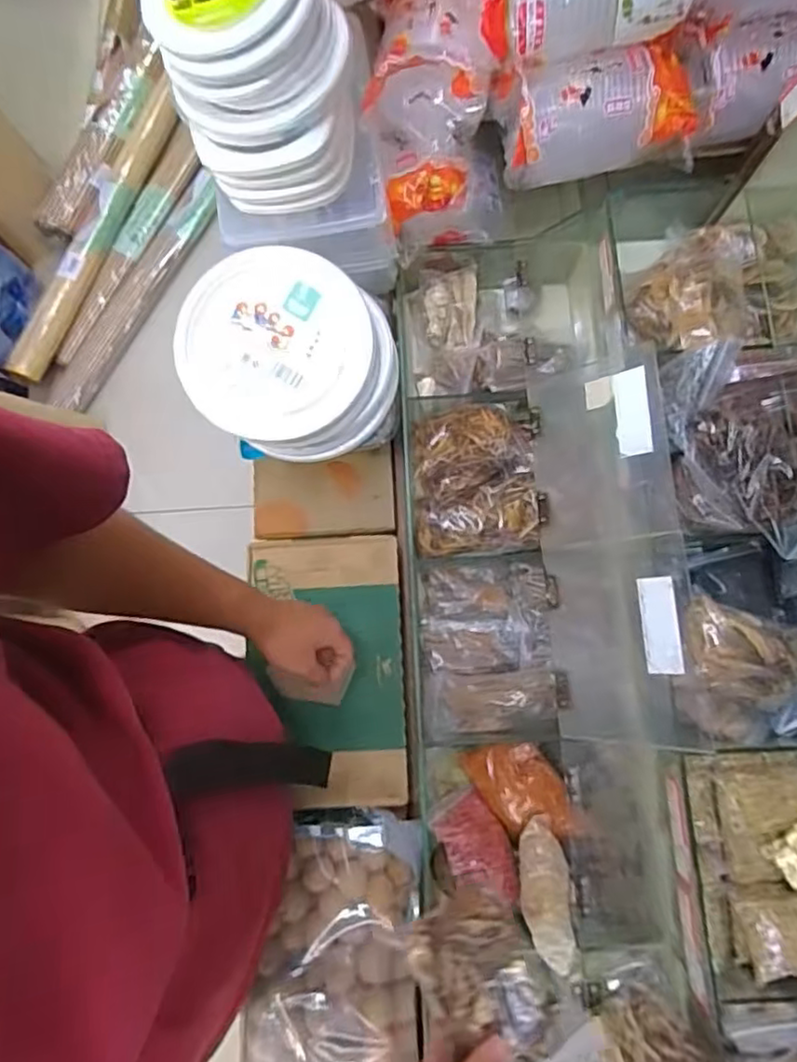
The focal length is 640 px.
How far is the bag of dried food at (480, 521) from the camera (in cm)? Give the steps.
Endpoints: (415, 529), (545, 508)
True size ≈ 16.8 cm
Size in pixels = √((545 − 415)² + (529 − 508)²) = 132 px
Distance = focal length × true size ÷ size in pixels = 640 × 16.8 ÷ 132 = 81.5 cm
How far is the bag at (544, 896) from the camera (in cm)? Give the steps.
Endpoints: (539, 815), (554, 972)
True size ≈ 16.5 cm
Size in pixels = √((554 − 539)² + (972 − 815)²) = 158 px
Distance = focal length × true size ÷ size in pixels = 640 × 16.5 ÷ 158 = 66.8 cm
